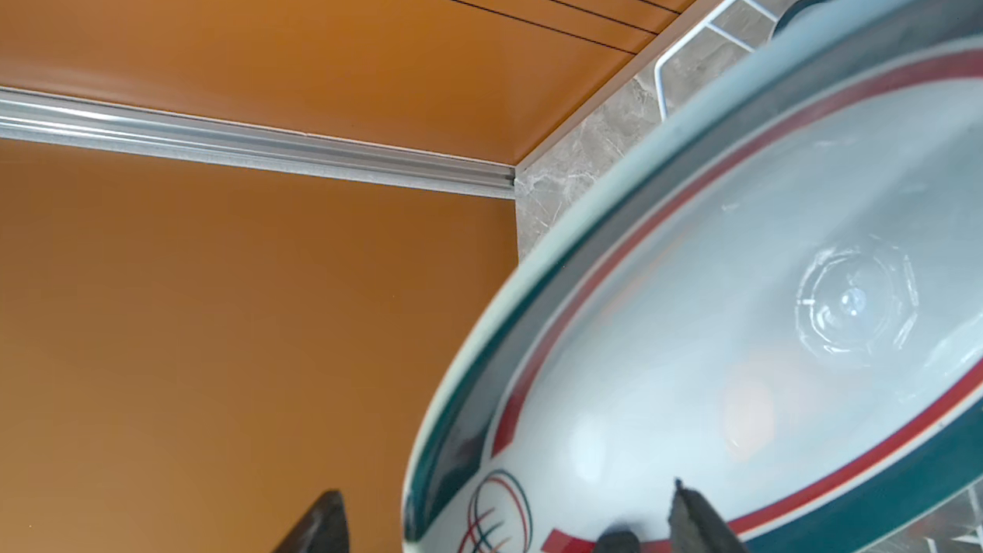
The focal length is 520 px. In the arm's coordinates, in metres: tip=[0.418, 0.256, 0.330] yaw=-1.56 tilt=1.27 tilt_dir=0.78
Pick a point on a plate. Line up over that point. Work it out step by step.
Plate: at (885, 254)
Going straight down, the gripper lands at: (502, 517)
Error right in the image ≈ 0.021 m
Error up in the image ≈ 0.049 m
Image right, in the arm's axes = (cos(yaw), sin(yaw)) = (cos(-1.56), sin(-1.56)) = (0.011, -1.000)
Image up, in the arm's axes = (-sin(yaw), cos(yaw)) = (1.000, 0.011)
Move = error right × image right + error up × image up = 0.021 × (0.011, -1.000) + 0.049 × (1.000, 0.011) = (0.049, -0.020) m
New position = tip + move = (0.418, 0.256) + (0.049, -0.020) = (0.467, 0.236) m
Distance to move = √(0.049² + (-0.020)²) = 0.053 m
Lined up before moving (within 0.02 m)? 0.053 ≥ 0.02, so no
